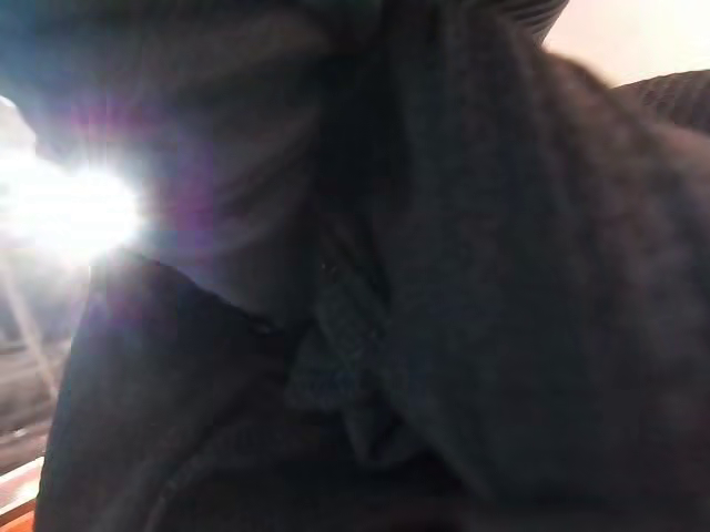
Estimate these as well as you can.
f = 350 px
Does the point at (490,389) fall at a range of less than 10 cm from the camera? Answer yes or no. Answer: Yes
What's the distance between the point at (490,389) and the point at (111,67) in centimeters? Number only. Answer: 9
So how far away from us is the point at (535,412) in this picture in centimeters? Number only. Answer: 6
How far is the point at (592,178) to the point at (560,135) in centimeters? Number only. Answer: 1
